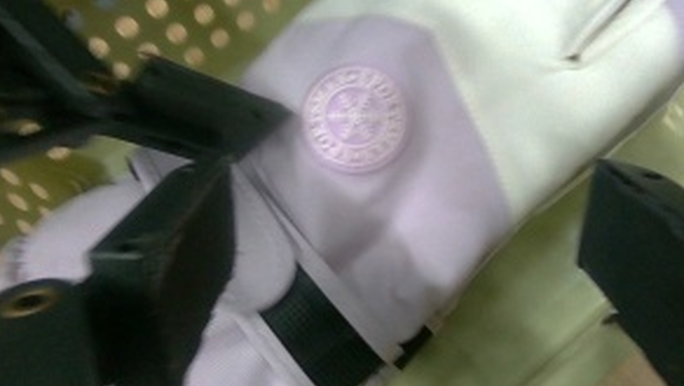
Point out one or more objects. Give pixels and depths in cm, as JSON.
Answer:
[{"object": "black strap", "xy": [324, 338], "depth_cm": 12.4}, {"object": "round lilac badge", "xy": [357, 120], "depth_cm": 13.3}, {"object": "glove", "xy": [425, 122], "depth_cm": 13.4}]

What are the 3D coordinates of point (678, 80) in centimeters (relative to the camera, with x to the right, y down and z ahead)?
(9.7, -3.3, 14.2)

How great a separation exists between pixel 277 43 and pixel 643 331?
0.125 meters

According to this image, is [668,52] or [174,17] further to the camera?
[174,17]

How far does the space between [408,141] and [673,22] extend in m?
0.081

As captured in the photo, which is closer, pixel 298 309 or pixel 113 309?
pixel 113 309

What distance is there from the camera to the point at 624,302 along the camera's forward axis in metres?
0.085

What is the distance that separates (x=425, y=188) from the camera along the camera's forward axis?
134 millimetres

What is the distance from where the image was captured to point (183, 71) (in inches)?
4.80

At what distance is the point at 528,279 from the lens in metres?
0.179

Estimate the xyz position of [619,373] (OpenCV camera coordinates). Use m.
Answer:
(0.089, 0.058, 0.162)

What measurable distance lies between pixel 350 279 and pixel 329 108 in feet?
0.148

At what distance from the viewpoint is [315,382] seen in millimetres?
123

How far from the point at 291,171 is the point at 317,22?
0.162 feet

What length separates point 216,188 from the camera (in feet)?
0.286

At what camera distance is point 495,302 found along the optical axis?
0.178 metres

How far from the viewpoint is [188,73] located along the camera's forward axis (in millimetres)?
122

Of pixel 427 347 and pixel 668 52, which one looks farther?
pixel 427 347
